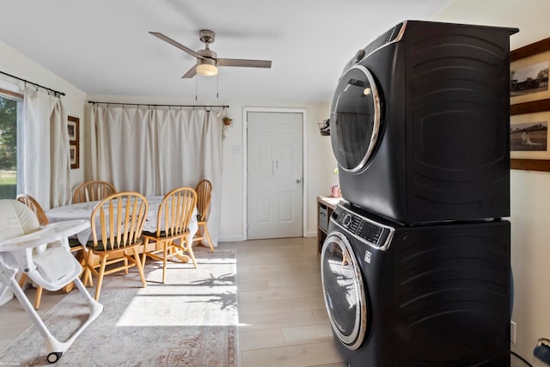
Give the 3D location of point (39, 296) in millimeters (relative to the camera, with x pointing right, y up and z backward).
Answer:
(-1963, -937, -2254)

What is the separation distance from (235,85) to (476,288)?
10.1 feet

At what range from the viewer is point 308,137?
4.28 m

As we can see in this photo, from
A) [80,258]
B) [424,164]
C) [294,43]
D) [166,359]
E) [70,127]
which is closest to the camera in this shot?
[424,164]

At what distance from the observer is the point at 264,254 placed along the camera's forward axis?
356cm

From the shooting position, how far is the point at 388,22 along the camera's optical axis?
1.92 meters

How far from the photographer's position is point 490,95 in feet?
3.77

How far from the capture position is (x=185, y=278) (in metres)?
2.83

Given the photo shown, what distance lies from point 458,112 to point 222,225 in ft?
11.8

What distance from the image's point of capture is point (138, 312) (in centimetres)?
218

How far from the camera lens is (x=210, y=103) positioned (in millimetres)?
4078

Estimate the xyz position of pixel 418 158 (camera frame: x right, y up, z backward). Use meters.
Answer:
(0.57, 0.10, -1.08)

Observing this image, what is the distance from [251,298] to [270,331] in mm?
505

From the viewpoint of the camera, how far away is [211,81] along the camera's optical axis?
3.21 meters

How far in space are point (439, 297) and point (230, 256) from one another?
2719mm

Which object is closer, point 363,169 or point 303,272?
point 363,169

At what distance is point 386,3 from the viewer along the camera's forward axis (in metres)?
1.68

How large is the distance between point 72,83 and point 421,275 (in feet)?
13.6

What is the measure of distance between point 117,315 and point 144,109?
281 centimetres

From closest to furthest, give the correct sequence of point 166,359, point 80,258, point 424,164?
point 424,164 < point 166,359 < point 80,258

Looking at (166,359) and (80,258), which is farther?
(80,258)

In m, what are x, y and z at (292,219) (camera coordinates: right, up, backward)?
(0.28, -0.58, -4.34)

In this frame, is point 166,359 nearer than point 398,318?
No
